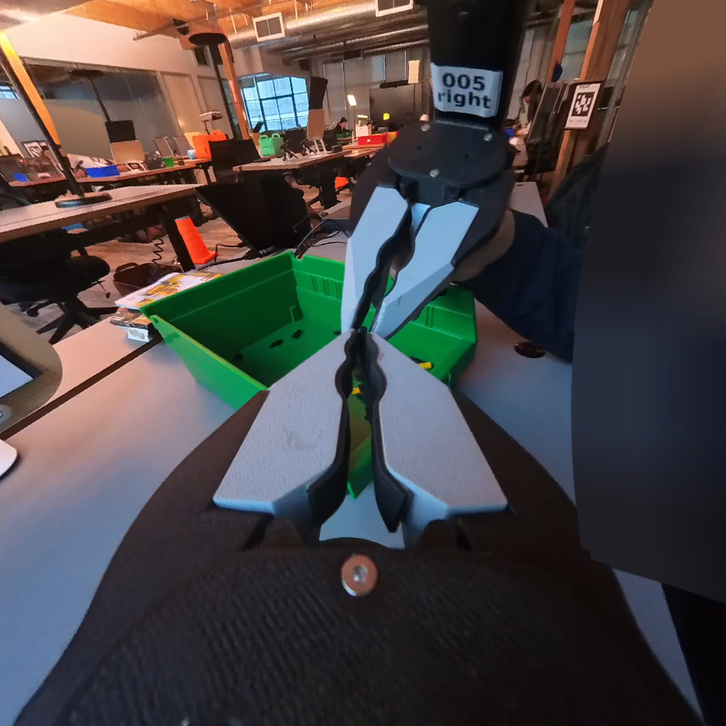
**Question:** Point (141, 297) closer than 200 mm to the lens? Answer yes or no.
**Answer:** No.

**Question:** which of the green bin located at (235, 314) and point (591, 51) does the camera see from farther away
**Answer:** Point (591, 51).

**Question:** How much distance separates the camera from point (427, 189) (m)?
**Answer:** 0.186 m.

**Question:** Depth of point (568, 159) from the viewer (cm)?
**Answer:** 274.9 cm.

